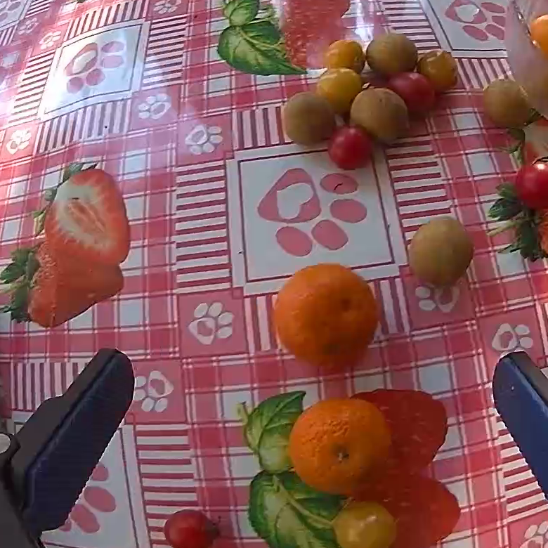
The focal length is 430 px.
<question>Compared with the orange fruit at <339, 443>, does the small red cherry tomato at <350, 145> need the focus ring turned more toward infinity?
A) no
B) yes</question>
<answer>B)</answer>
<question>If the gripper always grabs whichever remaining object is closest to the camera, would it grab the orange fruit at <339, 443> later than the small red cherry tomato at <350, 145>?
A) no
B) yes</question>
<answer>A)</answer>
